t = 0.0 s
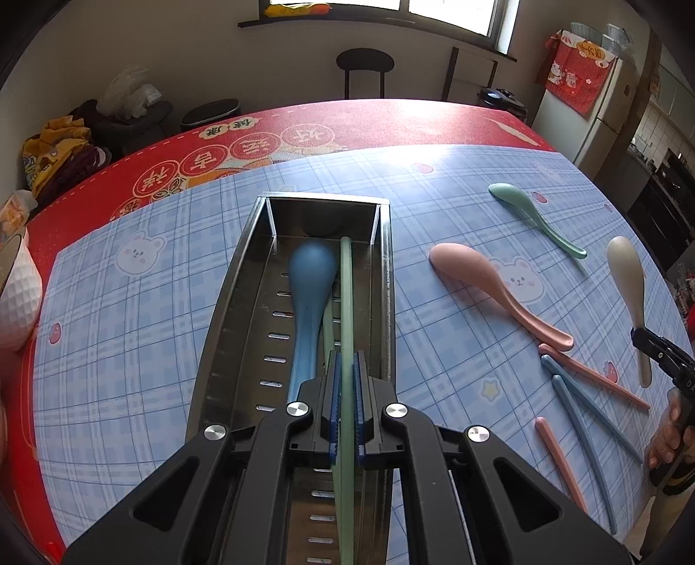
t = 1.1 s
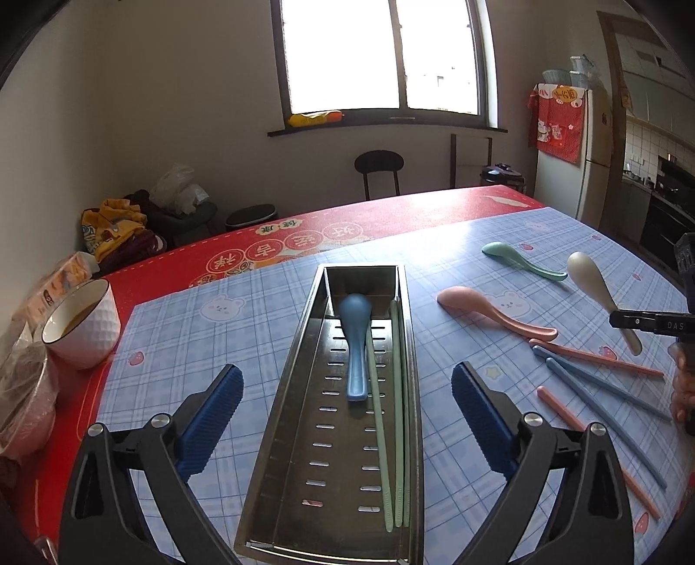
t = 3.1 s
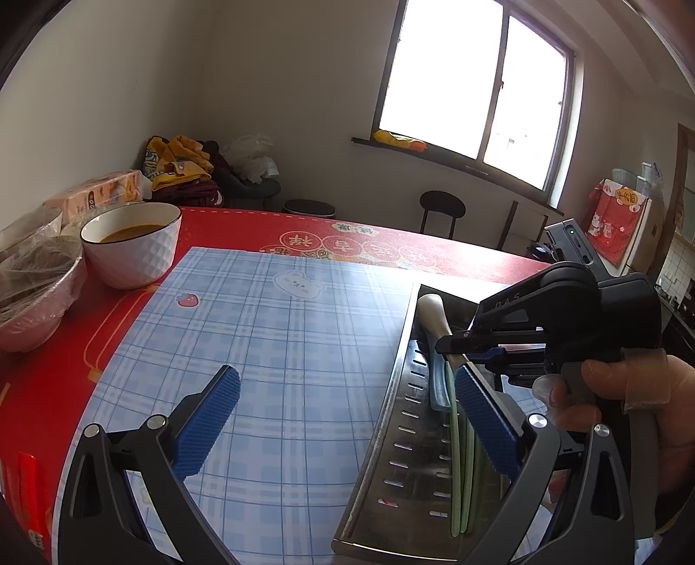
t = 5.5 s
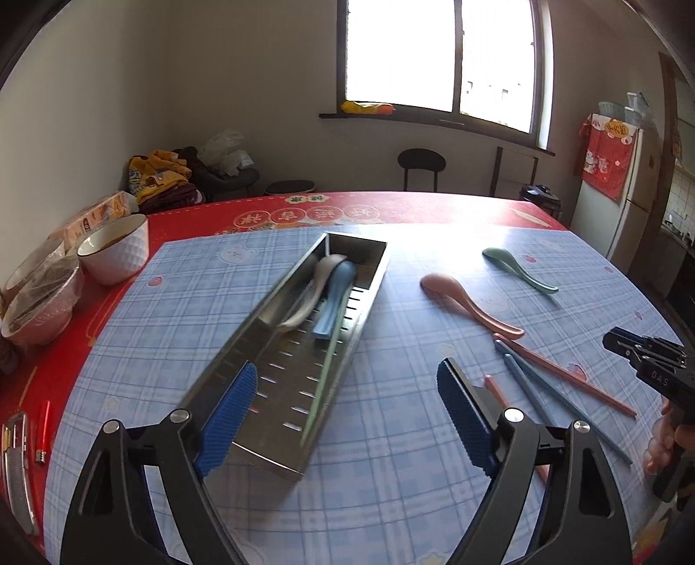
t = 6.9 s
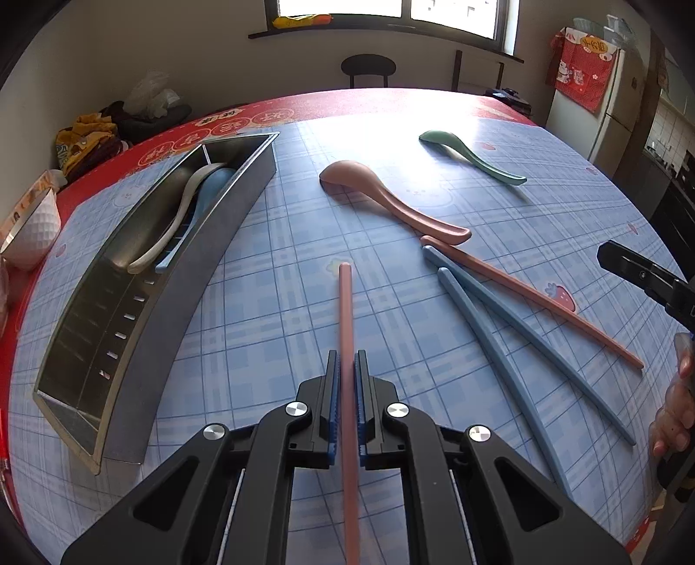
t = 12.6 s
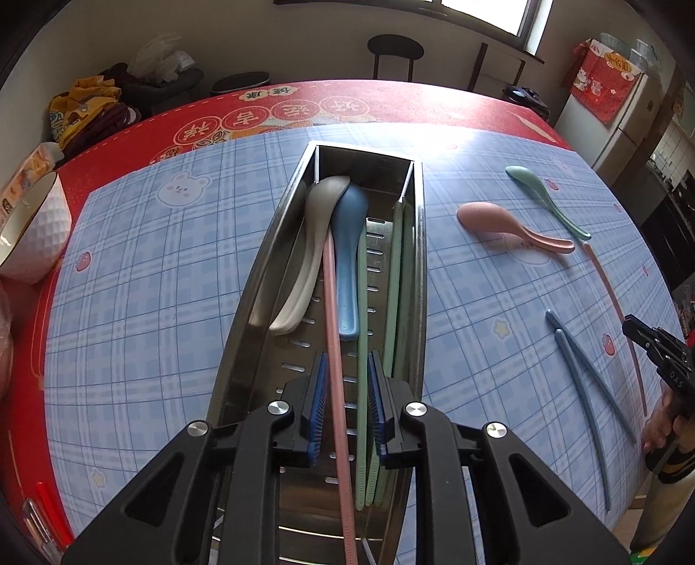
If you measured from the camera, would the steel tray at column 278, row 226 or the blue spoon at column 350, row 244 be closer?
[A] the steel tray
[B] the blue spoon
[A]
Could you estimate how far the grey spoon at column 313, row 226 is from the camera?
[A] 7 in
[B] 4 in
[A]
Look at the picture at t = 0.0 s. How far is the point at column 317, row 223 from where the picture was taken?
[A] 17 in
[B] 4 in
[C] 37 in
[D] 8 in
[D]
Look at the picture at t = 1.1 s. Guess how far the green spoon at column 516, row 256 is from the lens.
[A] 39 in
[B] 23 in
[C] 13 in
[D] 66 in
[C]
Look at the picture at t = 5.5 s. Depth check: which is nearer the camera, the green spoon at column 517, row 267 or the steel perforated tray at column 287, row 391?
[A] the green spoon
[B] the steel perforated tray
[B]
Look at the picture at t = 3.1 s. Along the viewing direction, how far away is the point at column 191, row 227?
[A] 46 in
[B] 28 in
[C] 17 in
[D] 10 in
[C]
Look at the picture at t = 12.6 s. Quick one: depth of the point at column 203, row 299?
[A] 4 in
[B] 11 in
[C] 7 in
[C]
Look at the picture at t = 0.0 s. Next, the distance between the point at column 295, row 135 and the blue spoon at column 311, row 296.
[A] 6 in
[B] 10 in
[B]
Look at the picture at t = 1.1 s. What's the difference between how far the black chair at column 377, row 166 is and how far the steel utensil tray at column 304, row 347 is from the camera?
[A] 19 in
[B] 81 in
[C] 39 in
[C]
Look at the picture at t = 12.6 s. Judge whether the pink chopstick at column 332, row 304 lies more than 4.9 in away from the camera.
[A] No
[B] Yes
[B]
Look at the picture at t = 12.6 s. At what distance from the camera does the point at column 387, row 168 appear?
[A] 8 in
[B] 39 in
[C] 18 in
[A]
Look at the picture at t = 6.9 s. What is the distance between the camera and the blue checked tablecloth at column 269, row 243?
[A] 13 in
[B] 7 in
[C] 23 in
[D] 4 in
[B]
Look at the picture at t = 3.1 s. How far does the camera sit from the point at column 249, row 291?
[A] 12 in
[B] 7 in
[A]
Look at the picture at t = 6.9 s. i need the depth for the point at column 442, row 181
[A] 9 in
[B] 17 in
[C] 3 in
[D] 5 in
[A]
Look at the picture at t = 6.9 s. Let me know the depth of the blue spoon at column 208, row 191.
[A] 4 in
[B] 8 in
[B]
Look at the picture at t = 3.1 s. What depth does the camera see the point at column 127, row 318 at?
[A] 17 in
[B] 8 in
[B]
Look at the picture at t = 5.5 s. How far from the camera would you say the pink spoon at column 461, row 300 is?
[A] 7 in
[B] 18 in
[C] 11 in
[C]
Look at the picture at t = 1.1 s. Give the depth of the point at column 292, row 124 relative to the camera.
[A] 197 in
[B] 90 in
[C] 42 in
[C]
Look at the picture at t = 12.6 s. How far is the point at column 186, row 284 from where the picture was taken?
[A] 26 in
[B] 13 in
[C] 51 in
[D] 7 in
[D]
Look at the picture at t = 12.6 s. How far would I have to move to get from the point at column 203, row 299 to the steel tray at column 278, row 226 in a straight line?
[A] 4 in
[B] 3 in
[B]
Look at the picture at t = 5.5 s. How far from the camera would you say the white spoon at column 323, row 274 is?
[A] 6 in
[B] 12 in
[B]
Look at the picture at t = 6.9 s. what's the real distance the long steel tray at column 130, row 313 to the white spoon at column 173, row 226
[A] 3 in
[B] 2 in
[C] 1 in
[A]
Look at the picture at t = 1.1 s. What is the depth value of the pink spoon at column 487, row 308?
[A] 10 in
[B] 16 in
[A]
